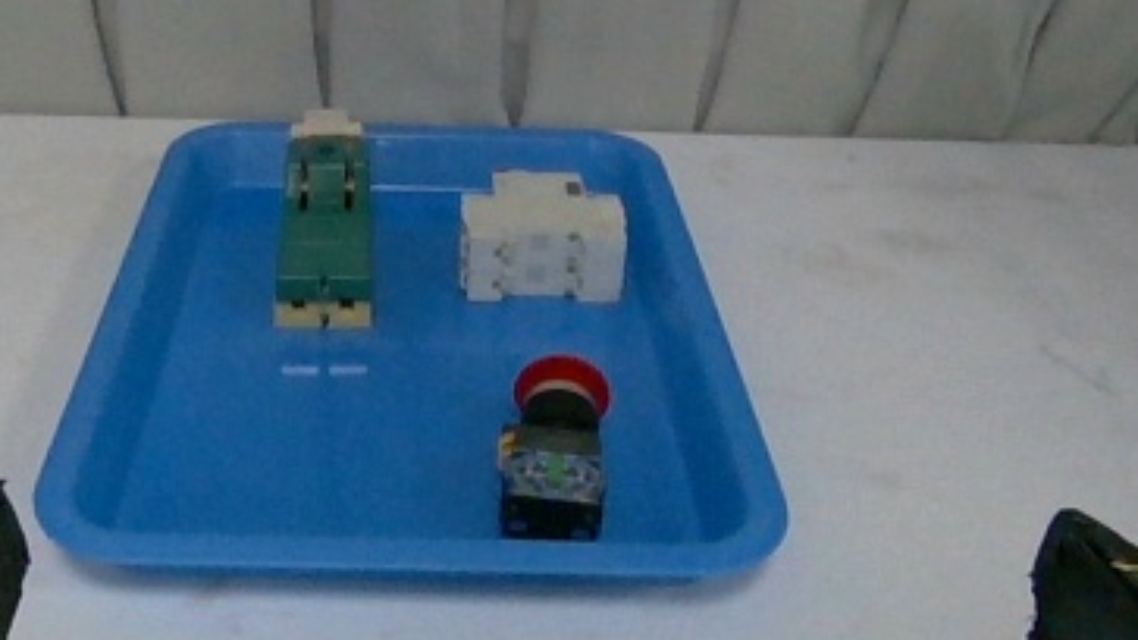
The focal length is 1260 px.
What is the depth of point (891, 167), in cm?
72.7
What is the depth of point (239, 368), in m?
0.550
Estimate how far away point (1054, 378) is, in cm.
55.8
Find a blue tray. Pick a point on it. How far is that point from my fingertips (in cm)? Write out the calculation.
Where the fingertips would meet: pixel (503, 498), depth ≈ 10.2 cm
Blue tray: pixel (224, 443), depth ≈ 50.7 cm
Forward = object depth − fingertip depth = 50.7 − 10.2 = 40.5 cm
Right of the fingertips ≈ -7.7 cm
Down from the fingertips ≈ 6.3 cm
Distance = √(forward² + right² + down²) = √(40.5² + (-7.7)² + 6.3²) = 41.7 cm
